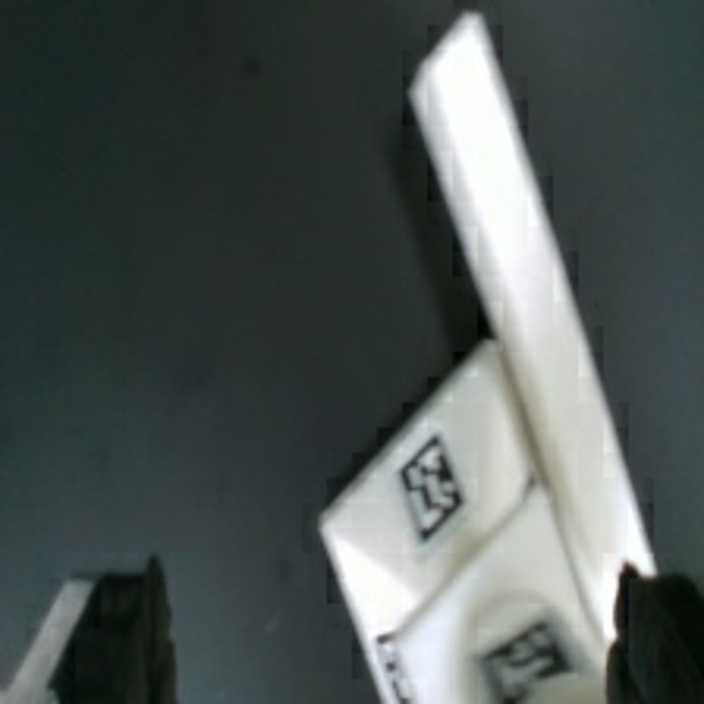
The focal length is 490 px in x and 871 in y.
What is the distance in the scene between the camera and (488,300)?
0.209 meters

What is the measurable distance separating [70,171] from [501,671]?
18.9 cm

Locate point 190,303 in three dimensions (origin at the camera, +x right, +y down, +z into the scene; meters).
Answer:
(-0.069, -0.010, 0.204)

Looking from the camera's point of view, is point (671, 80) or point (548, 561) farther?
point (671, 80)

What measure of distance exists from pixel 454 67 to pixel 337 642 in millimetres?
142

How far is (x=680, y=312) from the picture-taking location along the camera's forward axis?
22.1 cm

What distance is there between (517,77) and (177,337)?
15.4 cm

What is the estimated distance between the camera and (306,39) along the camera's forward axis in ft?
0.663

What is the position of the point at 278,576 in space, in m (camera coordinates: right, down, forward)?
(-0.034, 0.056, 0.213)

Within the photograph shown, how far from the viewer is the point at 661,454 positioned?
8.83 inches

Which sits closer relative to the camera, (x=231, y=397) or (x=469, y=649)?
(x=469, y=649)

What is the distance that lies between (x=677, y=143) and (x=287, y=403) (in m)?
0.180

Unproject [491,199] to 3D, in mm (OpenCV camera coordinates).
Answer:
(51, -31, 187)

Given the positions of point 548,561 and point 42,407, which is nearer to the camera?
point 548,561

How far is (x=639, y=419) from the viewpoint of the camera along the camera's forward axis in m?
0.222

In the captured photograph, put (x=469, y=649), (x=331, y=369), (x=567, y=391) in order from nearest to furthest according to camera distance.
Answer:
(x=469, y=649)
(x=567, y=391)
(x=331, y=369)

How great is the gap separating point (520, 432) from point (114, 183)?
17.3cm

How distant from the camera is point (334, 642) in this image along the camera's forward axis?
21.7 centimetres

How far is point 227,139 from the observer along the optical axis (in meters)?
0.202

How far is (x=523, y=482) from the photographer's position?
0.200m

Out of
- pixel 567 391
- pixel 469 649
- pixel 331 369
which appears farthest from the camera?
pixel 331 369

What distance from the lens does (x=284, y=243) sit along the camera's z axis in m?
0.206

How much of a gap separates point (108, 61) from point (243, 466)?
0.106 m
